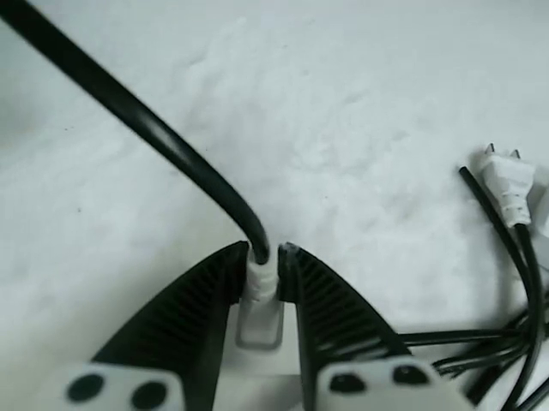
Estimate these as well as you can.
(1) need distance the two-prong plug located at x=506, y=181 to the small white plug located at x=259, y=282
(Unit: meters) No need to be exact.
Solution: Roughly 0.14 m.
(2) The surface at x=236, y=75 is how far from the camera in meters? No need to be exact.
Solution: Roughly 0.23 m.
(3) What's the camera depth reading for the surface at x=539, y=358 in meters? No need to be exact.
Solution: Roughly 0.15 m.
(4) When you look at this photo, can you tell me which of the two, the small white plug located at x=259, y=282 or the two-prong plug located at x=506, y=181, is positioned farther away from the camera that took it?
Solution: The two-prong plug.
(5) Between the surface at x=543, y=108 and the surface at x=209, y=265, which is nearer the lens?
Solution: The surface at x=209, y=265.
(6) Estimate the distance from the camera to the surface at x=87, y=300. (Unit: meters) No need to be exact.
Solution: Roughly 0.16 m.
